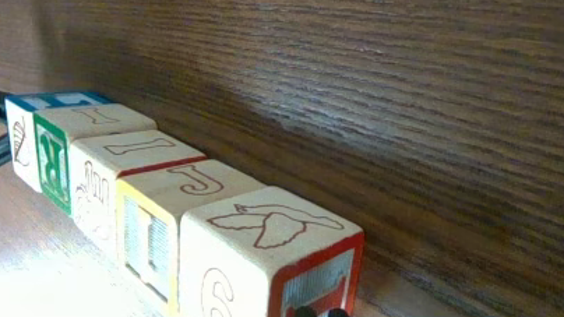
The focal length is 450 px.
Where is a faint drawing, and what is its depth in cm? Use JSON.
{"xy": [281, 221], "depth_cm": 10.2}
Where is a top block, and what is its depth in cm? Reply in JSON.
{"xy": [23, 104], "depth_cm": 16.4}
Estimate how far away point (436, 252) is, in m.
0.094
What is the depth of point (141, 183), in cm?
11.5
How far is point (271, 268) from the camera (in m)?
0.084
